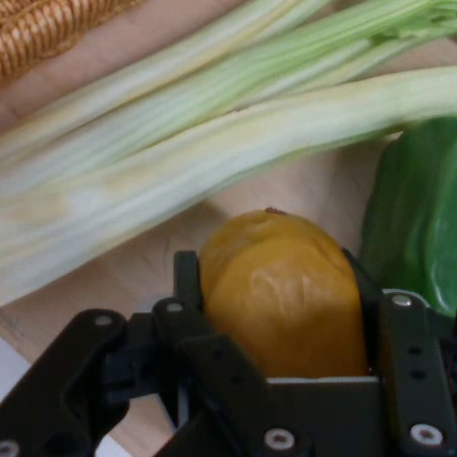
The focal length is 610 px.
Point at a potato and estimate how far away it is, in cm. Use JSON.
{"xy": [285, 294], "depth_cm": 15.5}
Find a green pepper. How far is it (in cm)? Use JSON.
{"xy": [432, 213], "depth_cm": 20.4}
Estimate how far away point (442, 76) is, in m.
0.25
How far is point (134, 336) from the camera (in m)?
0.14
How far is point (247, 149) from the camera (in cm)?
22.9
